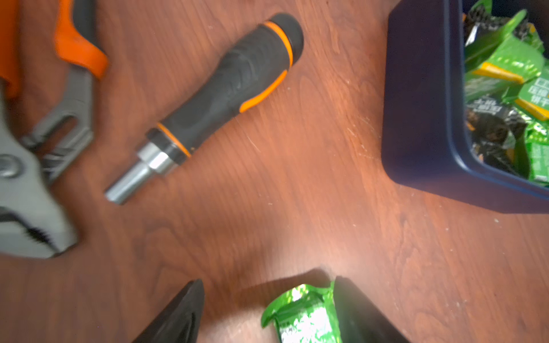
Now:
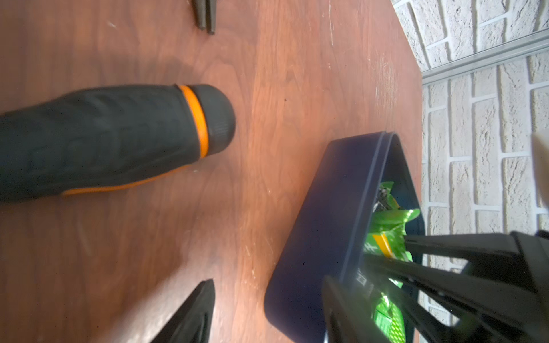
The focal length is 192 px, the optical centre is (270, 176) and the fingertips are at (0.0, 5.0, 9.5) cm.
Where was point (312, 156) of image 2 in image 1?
[375, 35]
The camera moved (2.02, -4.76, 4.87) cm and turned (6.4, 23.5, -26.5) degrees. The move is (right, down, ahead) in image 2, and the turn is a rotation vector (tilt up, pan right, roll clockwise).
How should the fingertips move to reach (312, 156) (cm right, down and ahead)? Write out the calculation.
Match in image 1: (375, 35)
Lens distortion: small, but non-square pixels can throw off triangulation
Depth by eye ≈ 19.2 cm
Right of the camera = (x - centre x) · depth / focal length = (312 - 270) · 19.2 / 192 = 4.2 cm
Down from the camera = (y - centre y) · depth / focal length = (156 - 176) · 19.2 / 192 = -2.0 cm
From the fingertips = (right, down, depth) - fingertips = (4.2, -2.0, 19.2) - (0.0, 5.0, 9.5) = (4.2, -7.0, 9.7) cm
Between the fingers? no
